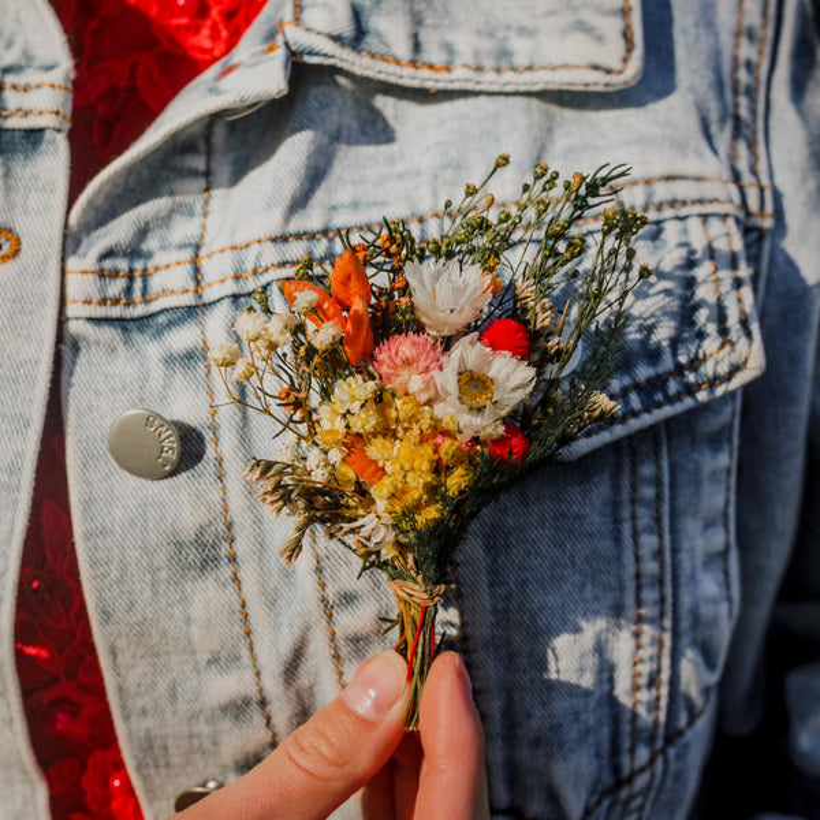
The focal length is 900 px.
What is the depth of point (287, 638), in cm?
26.2
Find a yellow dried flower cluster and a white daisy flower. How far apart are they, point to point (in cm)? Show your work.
Yellow dried flower cluster: pixel (395, 447), depth ≈ 20.6 cm
White daisy flower: pixel (480, 386), depth ≈ 20.7 cm
Difference across the image ≈ 2.4 cm
Depth difference = 20.7 − 20.6 = 0.1 cm
Distance = √(difference across the image² + depth difference²) = √(2.4² + 0.1²) = 2.4 cm
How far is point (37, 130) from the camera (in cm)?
26.6
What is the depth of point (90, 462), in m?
0.262
